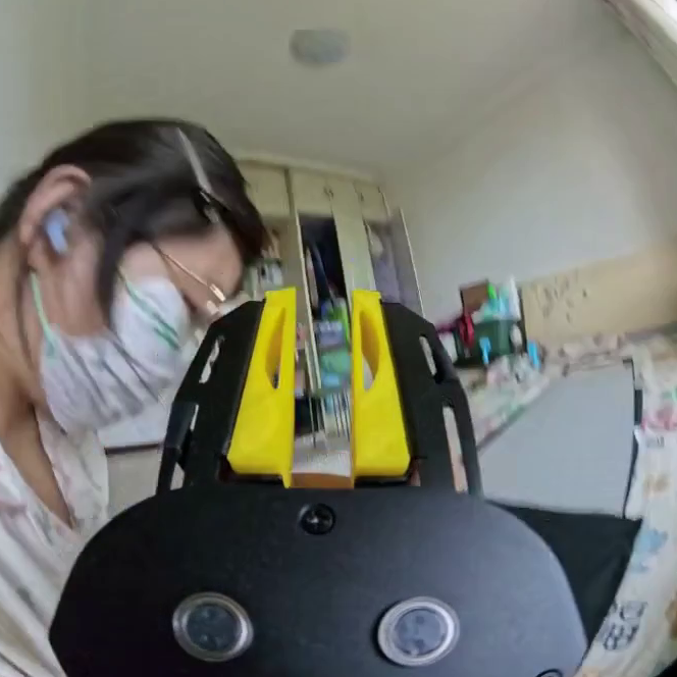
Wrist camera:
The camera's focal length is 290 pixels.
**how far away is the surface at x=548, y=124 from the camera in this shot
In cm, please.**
around 237.3 centimeters

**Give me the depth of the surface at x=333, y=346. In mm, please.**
around 4005 millimeters

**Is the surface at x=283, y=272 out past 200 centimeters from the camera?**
yes

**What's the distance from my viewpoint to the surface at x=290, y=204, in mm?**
around 3813 millimeters

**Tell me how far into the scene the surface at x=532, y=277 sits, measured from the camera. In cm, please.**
around 295.4 centimeters

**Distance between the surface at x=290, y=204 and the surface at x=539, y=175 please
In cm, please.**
around 338.7 centimeters

